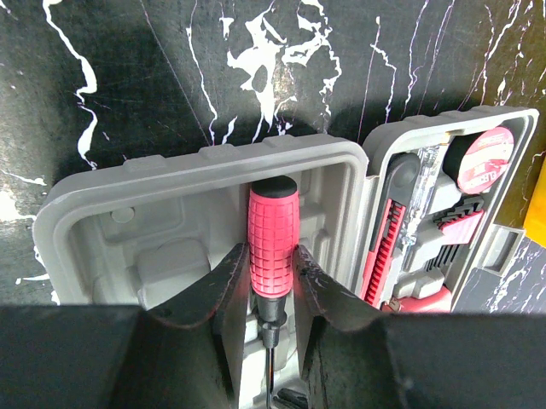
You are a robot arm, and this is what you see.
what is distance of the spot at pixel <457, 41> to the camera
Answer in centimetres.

17 cm

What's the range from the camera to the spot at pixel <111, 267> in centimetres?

13 cm

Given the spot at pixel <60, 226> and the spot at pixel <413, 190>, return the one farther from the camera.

the spot at pixel <413, 190>

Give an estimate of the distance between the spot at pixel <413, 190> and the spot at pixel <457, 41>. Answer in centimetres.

8 cm

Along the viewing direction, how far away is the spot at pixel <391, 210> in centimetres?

17 cm

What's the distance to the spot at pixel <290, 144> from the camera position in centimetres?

13 cm

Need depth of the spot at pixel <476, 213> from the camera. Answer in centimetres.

22 cm

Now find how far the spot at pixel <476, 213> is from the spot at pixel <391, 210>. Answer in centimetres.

9 cm

